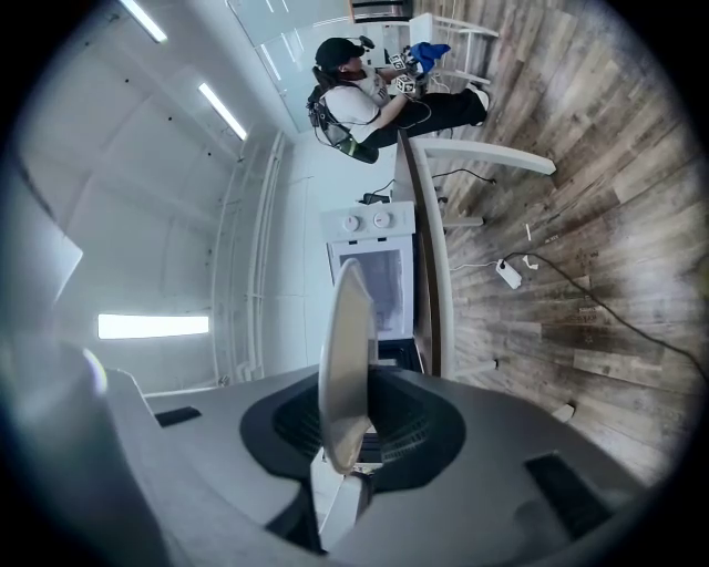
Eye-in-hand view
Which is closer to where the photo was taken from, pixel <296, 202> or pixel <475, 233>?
Pixel <475, 233>
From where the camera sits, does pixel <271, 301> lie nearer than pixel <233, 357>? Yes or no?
No
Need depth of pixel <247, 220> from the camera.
2.71 meters
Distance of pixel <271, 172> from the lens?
2.82 meters
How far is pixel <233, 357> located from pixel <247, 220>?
2.40 meters
